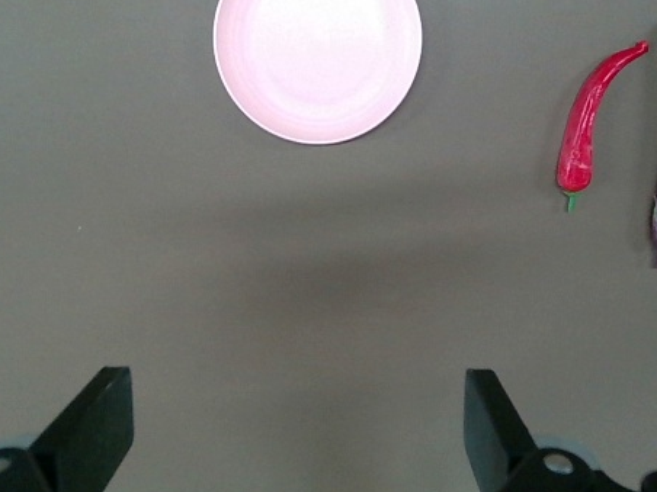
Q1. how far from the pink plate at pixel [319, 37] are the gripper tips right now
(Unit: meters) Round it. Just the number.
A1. 0.43

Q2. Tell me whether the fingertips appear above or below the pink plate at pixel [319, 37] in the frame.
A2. below

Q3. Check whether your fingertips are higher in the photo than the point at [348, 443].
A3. yes

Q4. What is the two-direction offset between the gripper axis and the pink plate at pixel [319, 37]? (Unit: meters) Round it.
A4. left by 0.01 and up by 0.16

